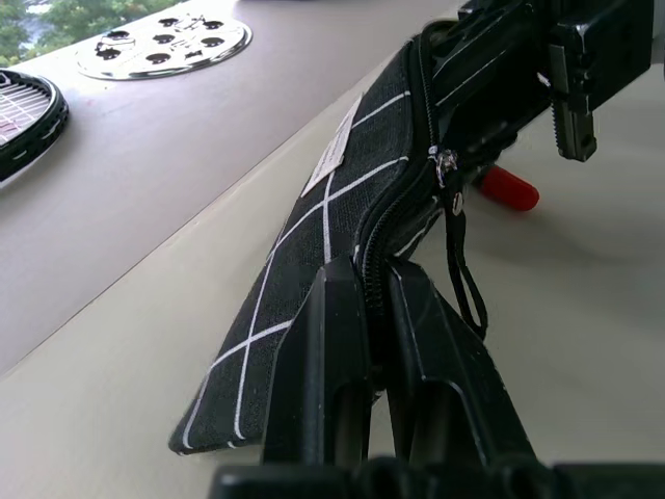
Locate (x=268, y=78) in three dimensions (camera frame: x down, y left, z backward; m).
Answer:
(-0.178, 0.064, -0.421)

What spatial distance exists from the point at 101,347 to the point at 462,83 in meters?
0.203

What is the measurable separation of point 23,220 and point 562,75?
325mm

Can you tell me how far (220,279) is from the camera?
0.760 ft

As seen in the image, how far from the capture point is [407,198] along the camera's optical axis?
4.47 inches

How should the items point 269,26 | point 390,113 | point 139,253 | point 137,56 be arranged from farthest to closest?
1. point 269,26
2. point 137,56
3. point 139,253
4. point 390,113

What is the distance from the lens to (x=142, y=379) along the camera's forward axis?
0.620 feet

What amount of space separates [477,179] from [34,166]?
33.6cm

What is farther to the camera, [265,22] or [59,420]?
[265,22]

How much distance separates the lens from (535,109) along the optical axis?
6.08 inches

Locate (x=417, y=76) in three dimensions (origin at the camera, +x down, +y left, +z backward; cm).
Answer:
(-5.9, -2.9, -13.8)

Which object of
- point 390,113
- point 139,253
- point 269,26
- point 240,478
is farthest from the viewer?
point 269,26

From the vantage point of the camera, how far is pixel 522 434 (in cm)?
6.1

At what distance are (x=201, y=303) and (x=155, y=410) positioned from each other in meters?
0.060

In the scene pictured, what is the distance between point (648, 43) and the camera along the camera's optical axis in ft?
0.446

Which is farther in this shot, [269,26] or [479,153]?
[269,26]

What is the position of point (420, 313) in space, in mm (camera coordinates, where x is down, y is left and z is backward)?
(11, -15, -71)

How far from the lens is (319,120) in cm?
35.5

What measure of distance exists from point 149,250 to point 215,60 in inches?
11.60

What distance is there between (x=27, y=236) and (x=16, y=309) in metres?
0.064

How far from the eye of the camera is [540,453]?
6.16 inches

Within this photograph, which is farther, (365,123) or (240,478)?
(365,123)

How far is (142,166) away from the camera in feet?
1.042
